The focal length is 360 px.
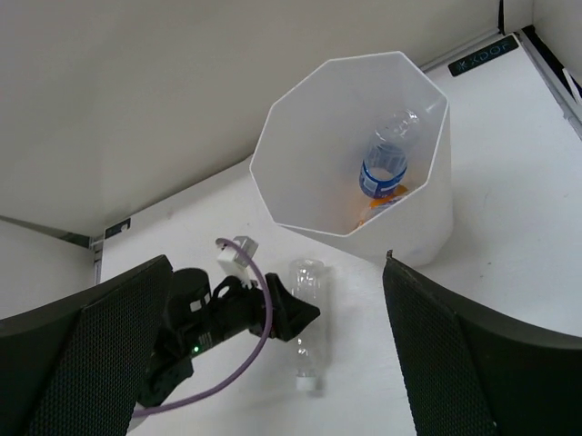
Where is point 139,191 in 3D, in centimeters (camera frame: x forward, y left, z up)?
(90.2, 38.6, 8.2)

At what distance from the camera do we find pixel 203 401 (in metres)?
0.691

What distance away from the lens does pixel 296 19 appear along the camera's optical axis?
56.0 cm

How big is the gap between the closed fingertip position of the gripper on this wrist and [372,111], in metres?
0.334

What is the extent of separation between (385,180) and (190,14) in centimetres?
37.9

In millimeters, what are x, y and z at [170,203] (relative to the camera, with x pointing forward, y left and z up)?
(935, 318, 54)

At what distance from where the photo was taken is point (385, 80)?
39.3cm

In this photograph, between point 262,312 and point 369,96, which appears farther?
point 262,312

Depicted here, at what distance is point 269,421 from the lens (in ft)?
2.002

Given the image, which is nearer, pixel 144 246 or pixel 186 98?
pixel 186 98

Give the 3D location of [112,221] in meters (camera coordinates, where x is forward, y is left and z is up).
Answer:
(1.005, 0.508, 0.007)

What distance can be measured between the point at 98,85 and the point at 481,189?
65.7cm

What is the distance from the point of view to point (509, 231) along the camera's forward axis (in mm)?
521

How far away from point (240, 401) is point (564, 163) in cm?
65.8

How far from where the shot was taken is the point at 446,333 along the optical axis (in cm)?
8.7

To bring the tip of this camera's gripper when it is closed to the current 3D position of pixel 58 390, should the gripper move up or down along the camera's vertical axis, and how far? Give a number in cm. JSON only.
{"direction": "down", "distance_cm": 2.1}

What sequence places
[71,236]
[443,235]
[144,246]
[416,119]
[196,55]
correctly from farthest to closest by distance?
1. [71,236]
2. [144,246]
3. [196,55]
4. [443,235]
5. [416,119]

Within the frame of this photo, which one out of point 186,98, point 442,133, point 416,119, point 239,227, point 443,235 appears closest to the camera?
point 442,133

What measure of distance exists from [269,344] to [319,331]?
0.105 meters

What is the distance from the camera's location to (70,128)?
2.218 ft

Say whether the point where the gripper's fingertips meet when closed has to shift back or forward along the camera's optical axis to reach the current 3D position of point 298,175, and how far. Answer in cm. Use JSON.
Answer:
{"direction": "forward", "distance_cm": 30.4}

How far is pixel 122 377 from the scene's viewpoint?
0.109m

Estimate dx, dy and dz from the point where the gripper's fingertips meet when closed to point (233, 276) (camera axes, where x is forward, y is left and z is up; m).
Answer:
(0.379, 0.080, -0.062)

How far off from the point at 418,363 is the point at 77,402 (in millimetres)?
93

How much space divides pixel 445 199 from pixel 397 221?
0.304ft

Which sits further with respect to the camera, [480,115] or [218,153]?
[218,153]

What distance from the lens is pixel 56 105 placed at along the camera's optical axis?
0.624 metres
